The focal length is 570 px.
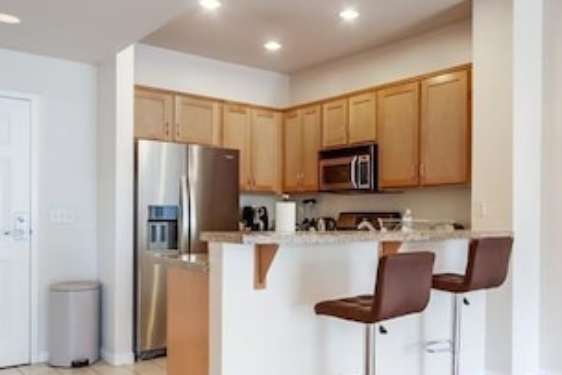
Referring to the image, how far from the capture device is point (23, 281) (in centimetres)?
459

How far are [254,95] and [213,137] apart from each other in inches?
32.7

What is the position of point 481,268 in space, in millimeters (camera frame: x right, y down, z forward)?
(1081, 437, 2877)

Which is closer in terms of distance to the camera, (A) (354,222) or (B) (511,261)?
(B) (511,261)

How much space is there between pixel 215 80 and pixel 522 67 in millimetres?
3064

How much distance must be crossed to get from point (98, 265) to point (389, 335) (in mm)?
2656

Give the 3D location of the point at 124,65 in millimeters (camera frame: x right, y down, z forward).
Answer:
(-1130, -901, 4603)

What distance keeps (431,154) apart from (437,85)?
0.52 metres

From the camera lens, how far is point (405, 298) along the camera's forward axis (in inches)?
96.5

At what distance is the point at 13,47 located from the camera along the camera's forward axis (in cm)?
453

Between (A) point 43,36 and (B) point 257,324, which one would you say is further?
(A) point 43,36

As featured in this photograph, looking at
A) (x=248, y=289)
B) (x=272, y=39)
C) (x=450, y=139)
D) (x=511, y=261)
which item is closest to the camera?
(x=248, y=289)

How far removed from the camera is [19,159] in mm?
4618

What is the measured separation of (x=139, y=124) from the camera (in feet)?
16.4

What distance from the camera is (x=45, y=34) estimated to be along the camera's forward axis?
4.16 m

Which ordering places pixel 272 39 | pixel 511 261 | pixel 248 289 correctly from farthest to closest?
pixel 272 39, pixel 511 261, pixel 248 289

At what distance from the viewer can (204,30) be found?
15.7ft

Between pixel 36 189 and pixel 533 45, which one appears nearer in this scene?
pixel 533 45

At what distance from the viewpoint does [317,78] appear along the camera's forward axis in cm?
578

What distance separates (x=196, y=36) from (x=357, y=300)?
120 inches

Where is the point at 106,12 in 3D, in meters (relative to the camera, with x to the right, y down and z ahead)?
(-0.99, -1.03, 3.66)

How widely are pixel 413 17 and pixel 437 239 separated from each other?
1.91m

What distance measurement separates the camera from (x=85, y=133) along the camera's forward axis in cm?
486
